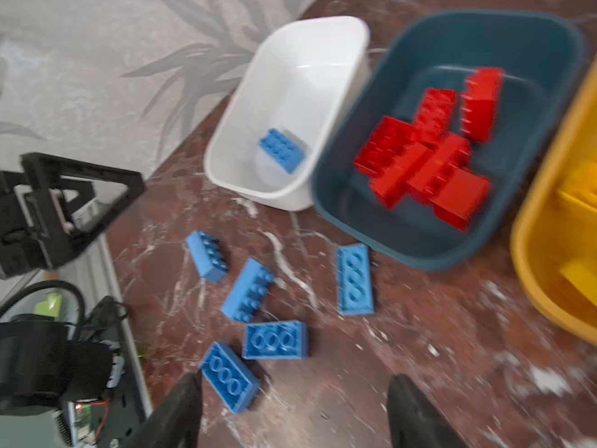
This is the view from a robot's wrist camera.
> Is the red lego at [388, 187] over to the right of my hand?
Yep.
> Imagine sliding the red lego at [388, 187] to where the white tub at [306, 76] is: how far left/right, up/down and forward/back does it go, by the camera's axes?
73mm left, then 169mm up, then 163mm forward.
